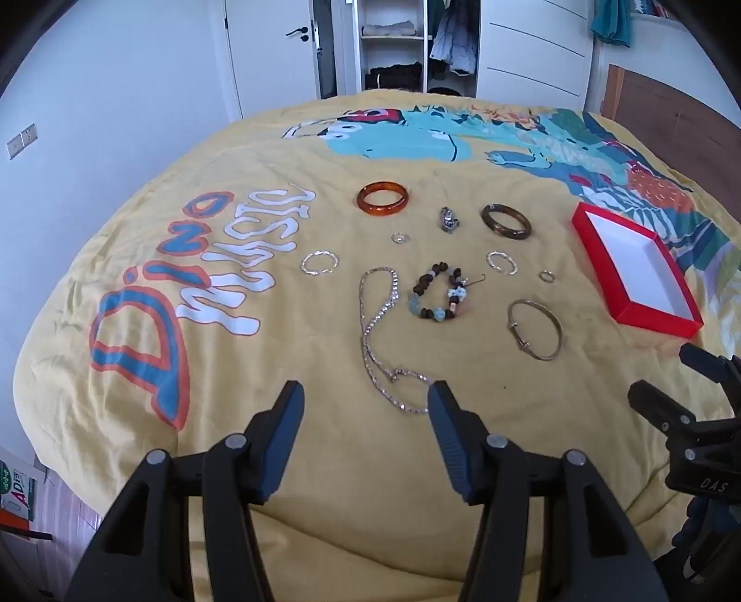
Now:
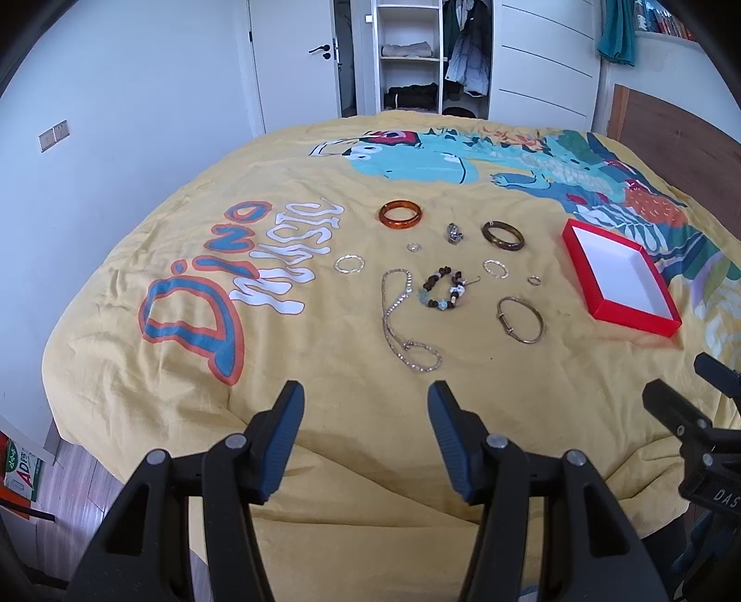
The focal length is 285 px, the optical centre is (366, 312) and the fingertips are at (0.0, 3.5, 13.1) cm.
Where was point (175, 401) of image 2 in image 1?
[119, 451]
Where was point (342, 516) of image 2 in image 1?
out of view
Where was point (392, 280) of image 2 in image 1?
[372, 283]
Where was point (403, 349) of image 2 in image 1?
[388, 382]
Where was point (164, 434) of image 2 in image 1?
[113, 490]
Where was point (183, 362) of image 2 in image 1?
[128, 399]
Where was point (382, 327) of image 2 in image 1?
[361, 350]
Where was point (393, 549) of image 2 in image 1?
out of view
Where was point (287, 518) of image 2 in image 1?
out of view
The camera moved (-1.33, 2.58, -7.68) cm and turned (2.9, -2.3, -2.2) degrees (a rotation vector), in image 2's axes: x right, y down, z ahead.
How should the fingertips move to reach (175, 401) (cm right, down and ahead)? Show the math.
Match in image 1: (119, 451)
Lens distortion: too large to triangulate
Estimated depth ≈ 22.2 cm
Right of the camera ≈ -18.7 cm
Down from the camera ≈ 8.7 cm
From the fingertips = (right, down, depth) - fingertips = (-18.7, 8.7, 22.2) - (0.0, 3.5, 13.1) = (-18.7, 5.2, 9.1) cm
If I closed now, would that point be between the fingertips? no
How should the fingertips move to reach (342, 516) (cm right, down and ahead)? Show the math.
Match in image 1: out of view, so can't triangulate
Estimated depth ≈ 16.4 cm
Right of the camera ≈ -1.7 cm
Down from the camera ≈ 14.5 cm
From the fingertips = (right, down, depth) - fingertips = (-1.7, 14.5, 16.4) - (0.0, 3.5, 13.1) = (-1.7, 11.0, 3.3) cm
If I closed now, would that point be between the fingertips? no
